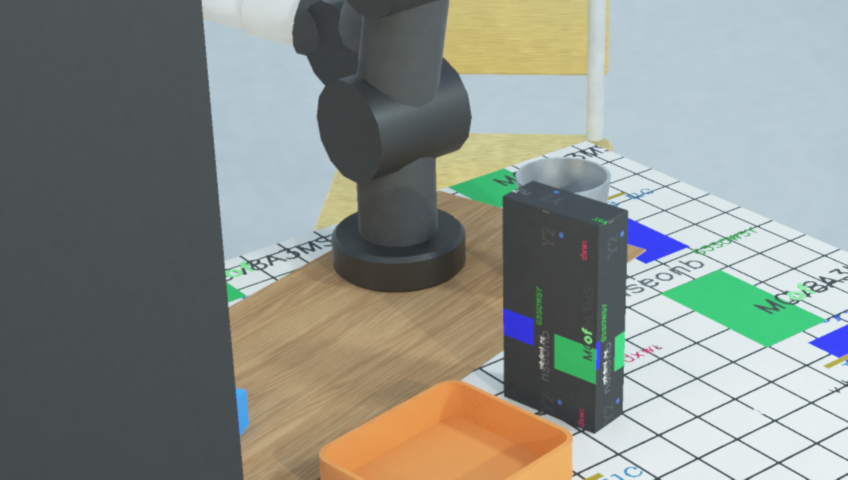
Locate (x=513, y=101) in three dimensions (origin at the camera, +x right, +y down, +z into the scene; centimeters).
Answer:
(22.5, -34.8, 418.9)

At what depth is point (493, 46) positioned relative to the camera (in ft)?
8.834

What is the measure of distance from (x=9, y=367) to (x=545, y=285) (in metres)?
0.460

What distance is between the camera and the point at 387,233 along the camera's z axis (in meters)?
1.487

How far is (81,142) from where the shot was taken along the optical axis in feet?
2.936

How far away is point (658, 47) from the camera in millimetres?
4527

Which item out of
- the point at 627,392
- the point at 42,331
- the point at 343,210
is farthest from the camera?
the point at 343,210

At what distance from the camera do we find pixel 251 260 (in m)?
1.557

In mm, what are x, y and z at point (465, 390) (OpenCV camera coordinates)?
(32, 115, 1277)

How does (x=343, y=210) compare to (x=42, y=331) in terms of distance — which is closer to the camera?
(x=42, y=331)

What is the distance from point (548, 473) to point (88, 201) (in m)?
0.432

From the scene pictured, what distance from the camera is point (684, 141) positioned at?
392.2 centimetres

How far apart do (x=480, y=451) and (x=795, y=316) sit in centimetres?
34.4

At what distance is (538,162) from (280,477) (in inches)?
15.53

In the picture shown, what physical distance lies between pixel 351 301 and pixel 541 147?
1.282 meters

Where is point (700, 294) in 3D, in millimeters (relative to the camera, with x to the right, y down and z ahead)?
(244, 48, 1471)

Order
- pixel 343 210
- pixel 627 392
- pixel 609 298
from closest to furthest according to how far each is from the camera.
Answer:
pixel 609 298 < pixel 627 392 < pixel 343 210

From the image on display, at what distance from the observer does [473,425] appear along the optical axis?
4.201 feet

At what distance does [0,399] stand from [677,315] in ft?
2.247

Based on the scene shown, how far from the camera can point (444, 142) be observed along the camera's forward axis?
1.466 metres

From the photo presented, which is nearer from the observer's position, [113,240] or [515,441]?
[113,240]

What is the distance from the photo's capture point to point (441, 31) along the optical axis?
1409 mm

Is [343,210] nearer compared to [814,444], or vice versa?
[814,444]
